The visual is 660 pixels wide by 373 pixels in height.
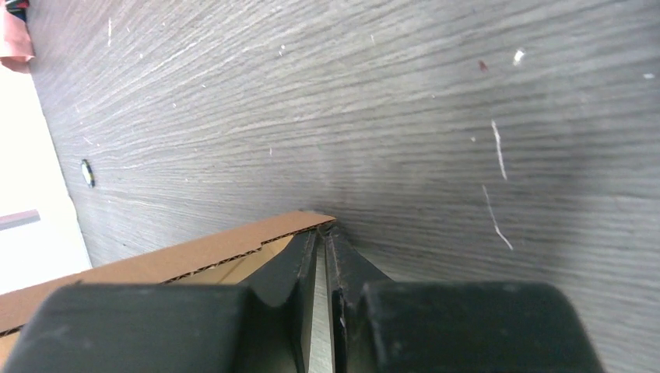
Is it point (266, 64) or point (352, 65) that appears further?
point (266, 64)

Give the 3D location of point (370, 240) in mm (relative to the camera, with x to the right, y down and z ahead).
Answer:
(18, 20, 137)

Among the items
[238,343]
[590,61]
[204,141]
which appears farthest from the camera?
[204,141]

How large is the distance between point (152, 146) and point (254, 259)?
0.662ft

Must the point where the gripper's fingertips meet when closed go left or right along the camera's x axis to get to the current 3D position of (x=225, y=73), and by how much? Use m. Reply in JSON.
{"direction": "left", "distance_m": 0.050}

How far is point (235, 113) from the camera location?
0.590 ft

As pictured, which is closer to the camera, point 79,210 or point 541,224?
point 541,224

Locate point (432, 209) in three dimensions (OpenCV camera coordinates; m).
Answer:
(0.036, 0.006, 0.114)

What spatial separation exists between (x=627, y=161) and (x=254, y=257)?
107mm

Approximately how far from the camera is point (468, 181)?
0.104 m

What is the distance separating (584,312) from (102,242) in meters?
0.592

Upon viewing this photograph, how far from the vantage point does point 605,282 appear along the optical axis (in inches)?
3.38

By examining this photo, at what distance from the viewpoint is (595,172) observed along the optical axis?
8.2cm

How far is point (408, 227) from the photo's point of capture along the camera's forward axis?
12.3 centimetres

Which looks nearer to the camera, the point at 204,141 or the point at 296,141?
the point at 296,141

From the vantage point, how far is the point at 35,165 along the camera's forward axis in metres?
0.589

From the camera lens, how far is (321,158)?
0.475 feet

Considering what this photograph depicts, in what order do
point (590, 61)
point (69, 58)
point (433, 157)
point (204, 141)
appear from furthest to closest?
point (69, 58), point (204, 141), point (433, 157), point (590, 61)

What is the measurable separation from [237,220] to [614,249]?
0.177 meters

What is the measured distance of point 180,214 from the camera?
267 millimetres

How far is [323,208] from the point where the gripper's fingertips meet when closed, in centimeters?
1.0

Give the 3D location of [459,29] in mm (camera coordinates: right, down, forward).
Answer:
(38, -46, 94)

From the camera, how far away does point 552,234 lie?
0.091 m

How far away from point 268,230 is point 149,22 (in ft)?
0.596

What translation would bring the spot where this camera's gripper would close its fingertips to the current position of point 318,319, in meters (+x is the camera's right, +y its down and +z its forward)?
(-0.001, 0.050, 0.027)

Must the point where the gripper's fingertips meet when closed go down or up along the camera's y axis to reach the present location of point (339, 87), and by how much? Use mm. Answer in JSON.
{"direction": "up", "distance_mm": 57}

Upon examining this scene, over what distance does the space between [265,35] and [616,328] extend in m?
0.159
